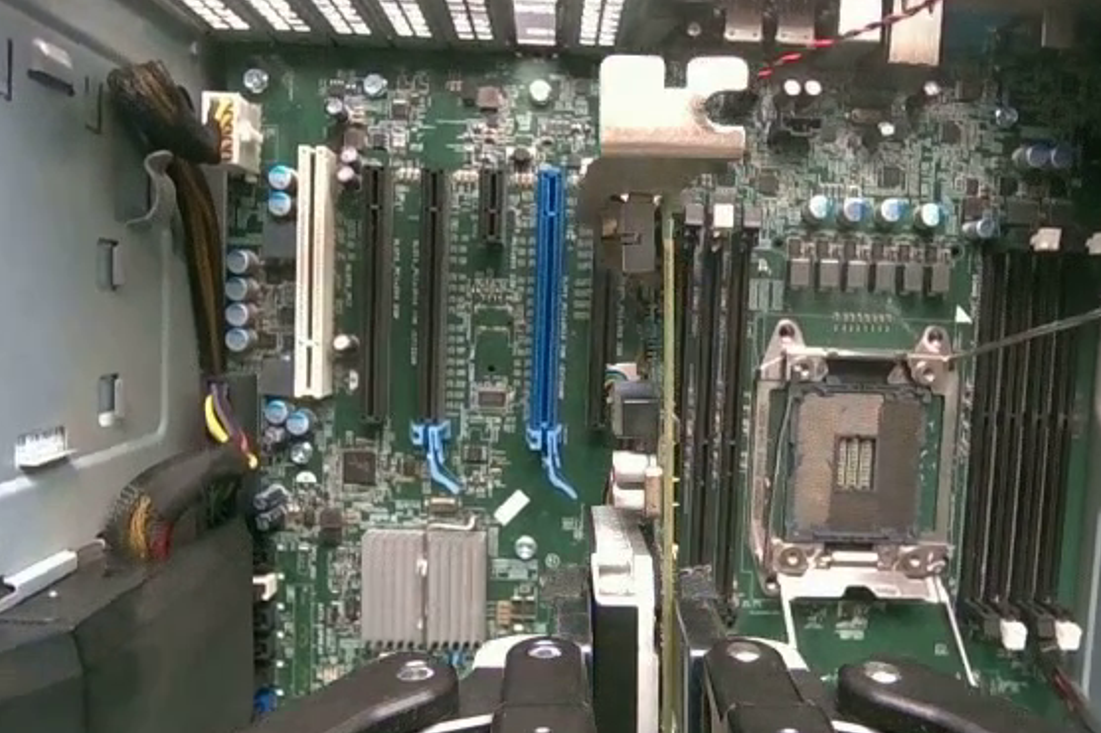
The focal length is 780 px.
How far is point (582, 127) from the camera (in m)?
0.28
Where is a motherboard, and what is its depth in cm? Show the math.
Location: (447, 336)
Endpoints: (232, 358), (1090, 369)
Size in the image = √((1090 - 232)² + (369 - 358)²) = 858 px
Real size ≈ 31.8 cm
Depth = focal length · real size / size in the image = 780 · 31.8 / 858 = 28.9 cm
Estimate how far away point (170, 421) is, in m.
0.26
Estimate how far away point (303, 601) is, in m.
0.29
